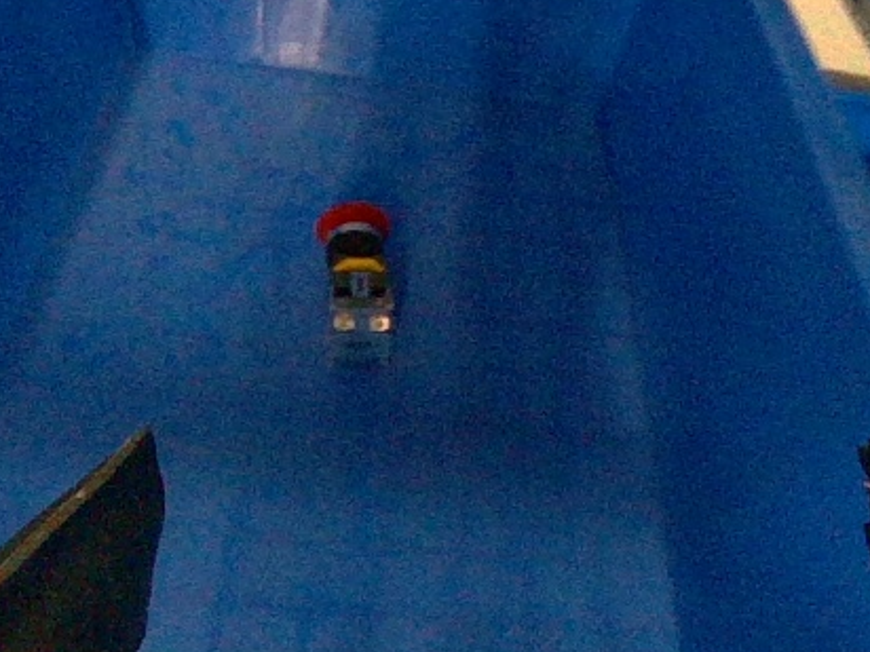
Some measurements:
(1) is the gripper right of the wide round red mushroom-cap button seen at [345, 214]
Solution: Yes.
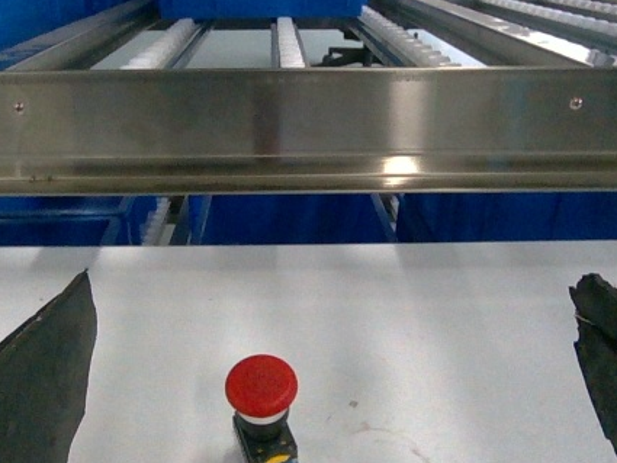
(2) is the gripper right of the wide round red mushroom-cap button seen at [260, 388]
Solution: Yes.
